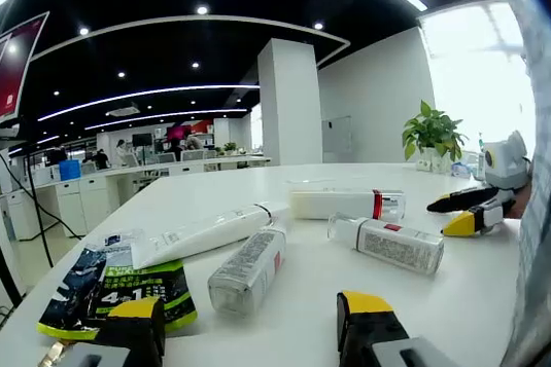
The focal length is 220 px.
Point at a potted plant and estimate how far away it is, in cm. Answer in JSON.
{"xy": [421, 131], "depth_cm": 85.8}
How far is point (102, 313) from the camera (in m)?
0.108
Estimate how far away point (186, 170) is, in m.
2.401
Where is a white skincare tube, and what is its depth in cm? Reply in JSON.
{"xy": [410, 249], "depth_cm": 13.3}
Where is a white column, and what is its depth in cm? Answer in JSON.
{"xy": [286, 62], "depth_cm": 266.8}
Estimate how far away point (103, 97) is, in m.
3.810
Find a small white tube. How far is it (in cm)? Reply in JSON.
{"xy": [239, 285], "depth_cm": 11.8}
